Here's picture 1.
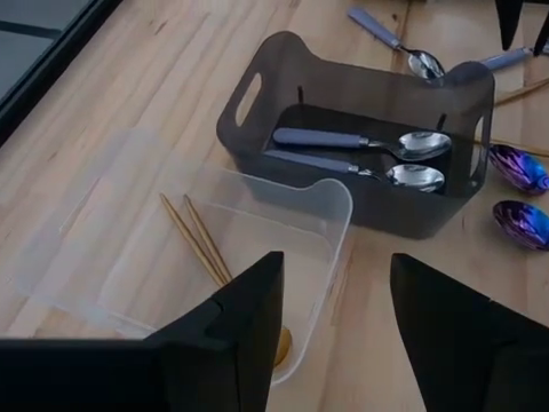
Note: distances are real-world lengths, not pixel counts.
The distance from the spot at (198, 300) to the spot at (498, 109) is 34.0 cm.
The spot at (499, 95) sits 36.5 cm from the camera.
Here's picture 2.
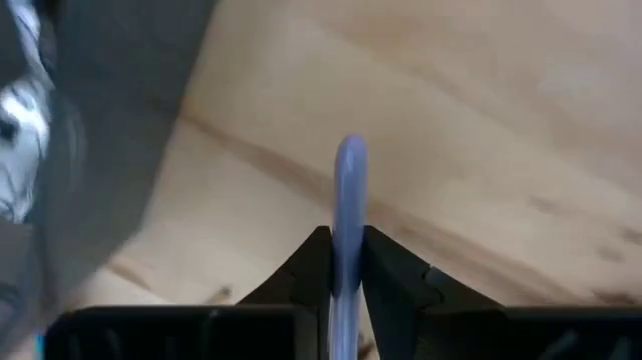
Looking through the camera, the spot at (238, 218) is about 13.3 cm away.
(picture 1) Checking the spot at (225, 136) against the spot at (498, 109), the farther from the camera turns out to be the spot at (498, 109).
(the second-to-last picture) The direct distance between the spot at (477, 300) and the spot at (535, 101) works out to 38.6 cm.
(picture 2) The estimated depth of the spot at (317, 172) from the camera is 11.9 cm.
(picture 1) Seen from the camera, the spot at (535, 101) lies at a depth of 35.6 cm.
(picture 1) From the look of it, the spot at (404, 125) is 35.9 cm from the camera.
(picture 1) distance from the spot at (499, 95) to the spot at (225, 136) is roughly 29.1 cm
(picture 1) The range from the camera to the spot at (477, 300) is 7.1 cm.
